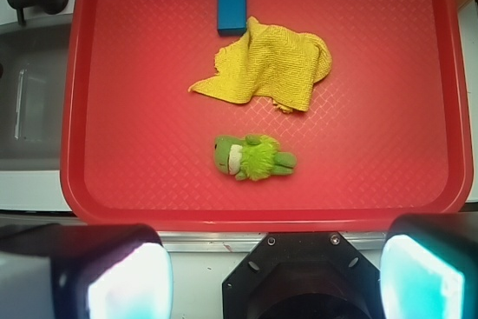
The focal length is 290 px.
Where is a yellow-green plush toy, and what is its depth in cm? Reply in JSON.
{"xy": [252, 157], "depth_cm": 28.2}
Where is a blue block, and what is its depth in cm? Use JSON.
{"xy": [232, 4], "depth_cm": 30.6}
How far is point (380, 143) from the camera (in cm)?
29.7
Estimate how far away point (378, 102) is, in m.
0.301
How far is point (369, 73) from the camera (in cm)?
30.5
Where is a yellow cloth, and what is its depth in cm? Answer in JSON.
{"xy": [271, 66], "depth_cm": 28.9}
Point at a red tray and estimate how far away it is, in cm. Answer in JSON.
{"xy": [390, 83], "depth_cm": 30.3}
